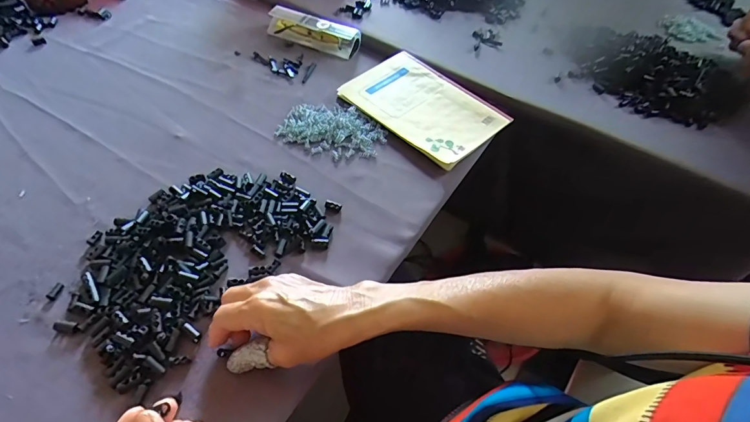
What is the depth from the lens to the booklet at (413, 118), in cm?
56.6
